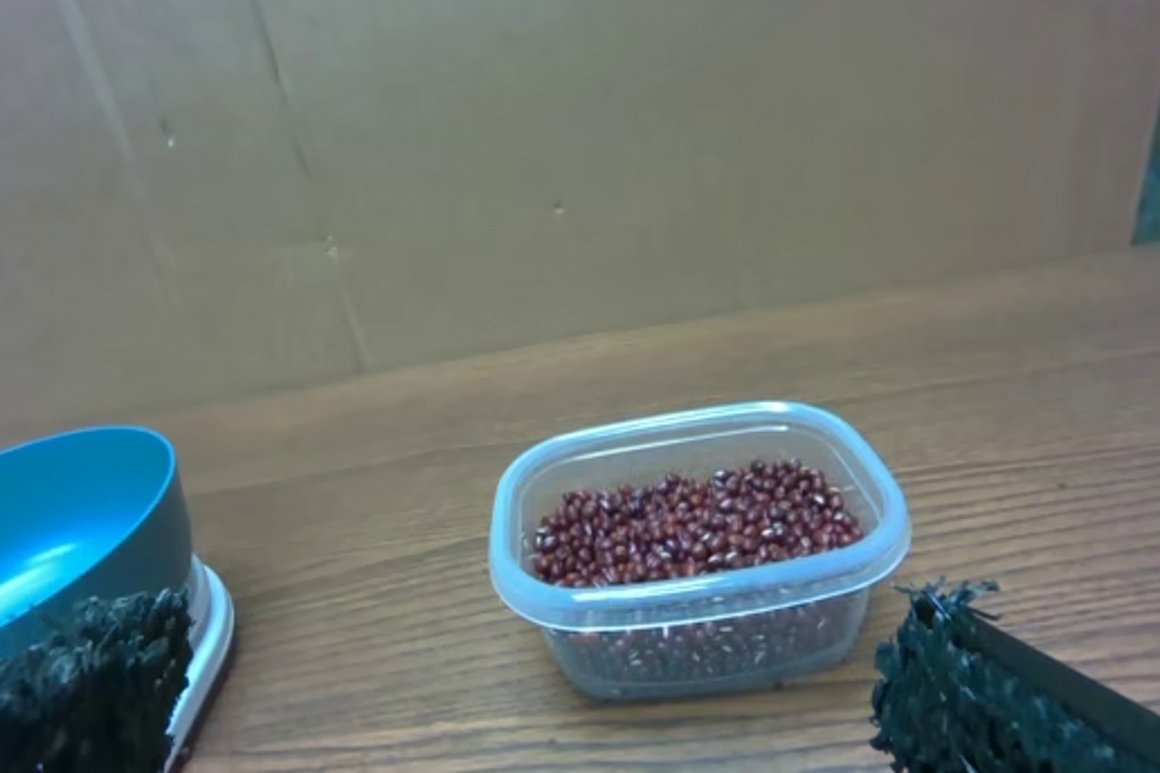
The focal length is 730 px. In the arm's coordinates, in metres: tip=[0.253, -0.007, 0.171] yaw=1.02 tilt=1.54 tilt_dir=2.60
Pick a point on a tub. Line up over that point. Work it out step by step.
Tub: pixel (700, 616)
Spot straight below the gripper: below the picture
Error right in the picture ≈ 0.031 m
Error up in the picture ≈ 0.118 m
Picture right, in the arm's axes = (cos(yaw), sin(yaw)) = (cos(1.02), sin(1.02)) = (0.523, 0.852)
Picture up, in the arm's axes = (-sin(yaw), cos(yaw)) = (-0.852, 0.523)
Move = error right · picture right + error up · picture up = 0.031 · (0.523, 0.852) + 0.118 · (-0.852, 0.523) = (-0.084, 0.088) m
New position = tip + move = (0.253, -0.007) + (-0.084, 0.088) = (0.169, 0.081) m
Length of the move = √((-0.084)² + 0.088²) = 0.122 m
Lined up to begin with (within 0.02 m)? 0.122 ≥ 0.02, so no
